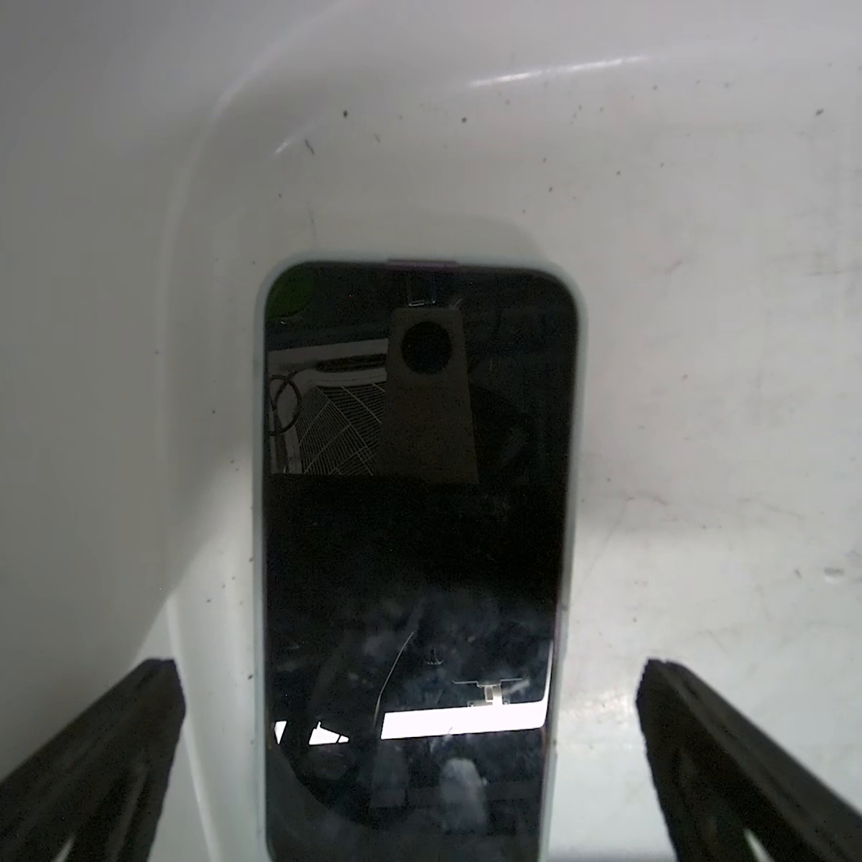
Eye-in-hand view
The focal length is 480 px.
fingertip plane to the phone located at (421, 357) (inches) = 1.7
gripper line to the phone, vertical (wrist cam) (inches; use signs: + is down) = -1.9
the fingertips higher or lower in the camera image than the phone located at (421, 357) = lower
